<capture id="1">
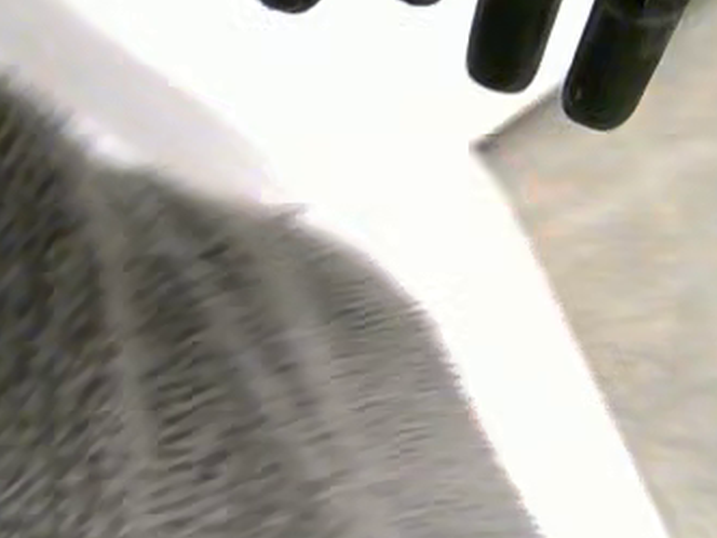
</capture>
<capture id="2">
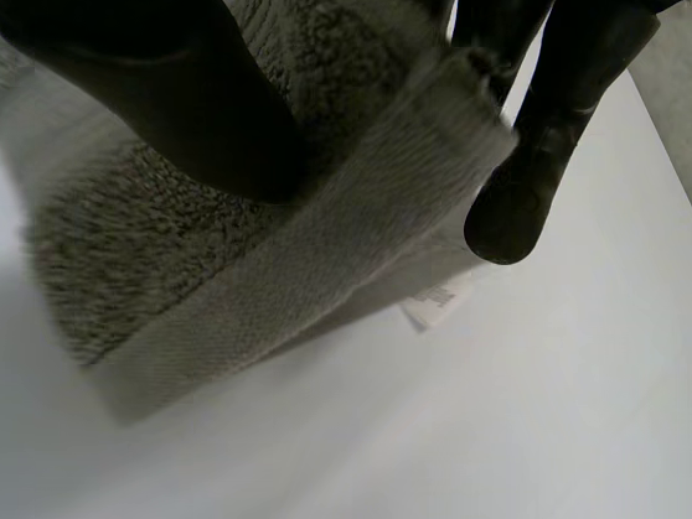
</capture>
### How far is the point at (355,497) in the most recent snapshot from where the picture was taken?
22.7 cm or so.

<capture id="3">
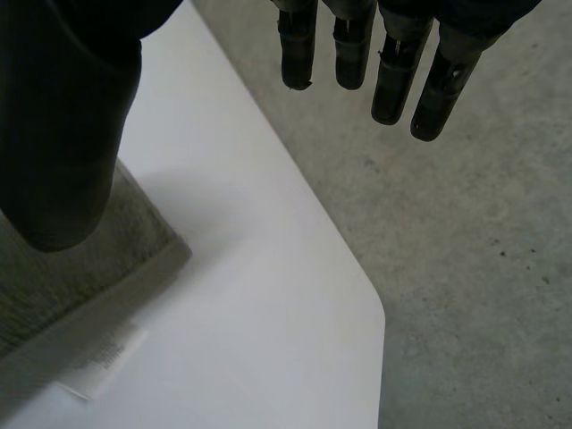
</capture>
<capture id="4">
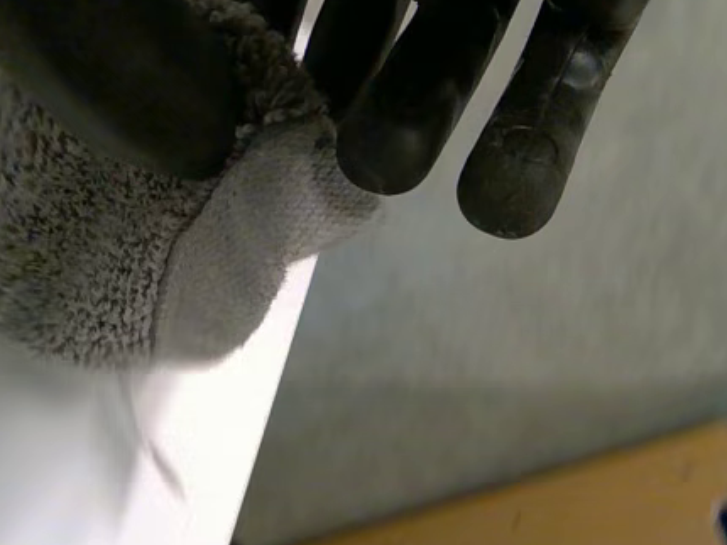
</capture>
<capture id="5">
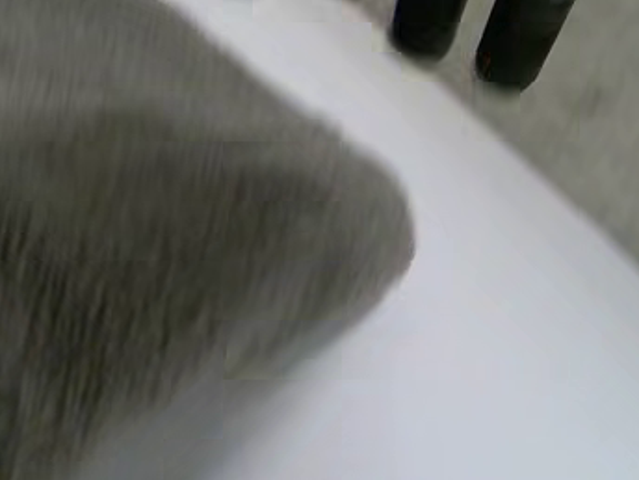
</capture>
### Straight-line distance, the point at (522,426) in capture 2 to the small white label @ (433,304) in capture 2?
I get 9.9 cm.

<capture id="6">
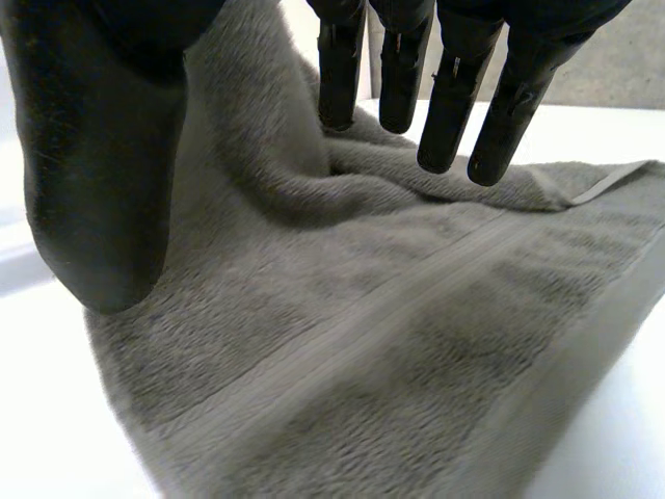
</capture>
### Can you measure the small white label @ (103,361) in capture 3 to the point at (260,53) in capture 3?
approx 50.8 cm

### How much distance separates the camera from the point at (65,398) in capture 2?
Roughly 17.8 cm.

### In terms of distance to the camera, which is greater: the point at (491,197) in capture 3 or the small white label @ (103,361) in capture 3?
The point at (491,197) in capture 3 lies farther out.

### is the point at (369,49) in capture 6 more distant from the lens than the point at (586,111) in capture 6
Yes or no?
yes

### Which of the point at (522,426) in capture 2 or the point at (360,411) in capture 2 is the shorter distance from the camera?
I'd say the point at (360,411) in capture 2.

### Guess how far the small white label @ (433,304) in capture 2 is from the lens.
Its depth is about 28.7 cm.

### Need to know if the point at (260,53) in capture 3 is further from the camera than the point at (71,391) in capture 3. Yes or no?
yes

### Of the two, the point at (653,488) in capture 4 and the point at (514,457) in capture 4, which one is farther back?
The point at (514,457) in capture 4, it's more distant.

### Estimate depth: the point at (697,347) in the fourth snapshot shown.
I'd estimate 77.7 cm.

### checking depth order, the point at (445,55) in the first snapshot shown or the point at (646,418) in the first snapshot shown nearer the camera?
The point at (646,418) in the first snapshot shown is the nearer one.

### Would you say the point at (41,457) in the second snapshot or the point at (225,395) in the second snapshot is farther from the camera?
The point at (225,395) in the second snapshot is further away.

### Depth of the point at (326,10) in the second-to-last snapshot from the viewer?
About 63.8 cm.

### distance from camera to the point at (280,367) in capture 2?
Close to 22.5 cm.

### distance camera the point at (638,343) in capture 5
Roughly 52.3 cm from the viewpoint.

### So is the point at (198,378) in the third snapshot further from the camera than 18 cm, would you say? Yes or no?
yes

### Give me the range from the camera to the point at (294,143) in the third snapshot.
The point at (294,143) in the third snapshot sits about 59.6 cm away.

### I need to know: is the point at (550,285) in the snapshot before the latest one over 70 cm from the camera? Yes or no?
no

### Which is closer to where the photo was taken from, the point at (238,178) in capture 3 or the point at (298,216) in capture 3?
The point at (238,178) in capture 3, by the look of it.

